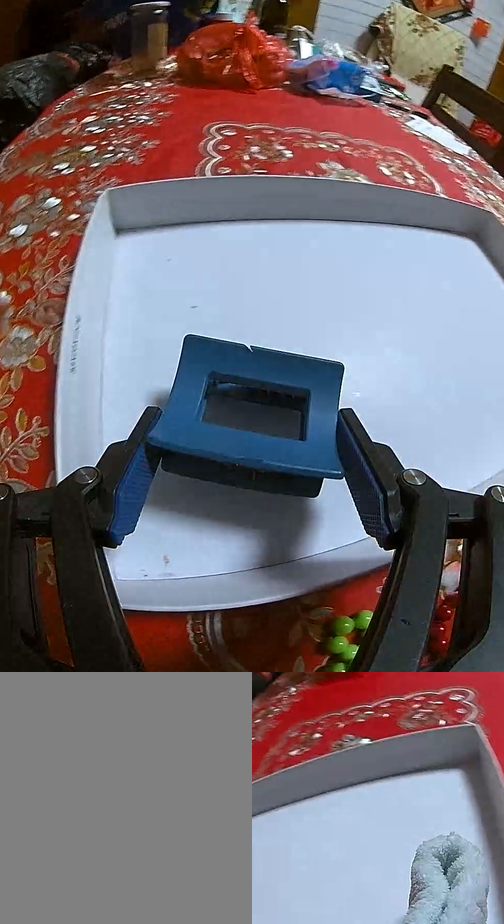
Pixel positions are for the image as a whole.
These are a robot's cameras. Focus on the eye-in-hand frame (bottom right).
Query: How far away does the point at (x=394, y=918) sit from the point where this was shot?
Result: 5.9 inches.
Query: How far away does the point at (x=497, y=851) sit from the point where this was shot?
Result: 6.3 inches.
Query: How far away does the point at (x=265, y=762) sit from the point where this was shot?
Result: 15.2 inches.
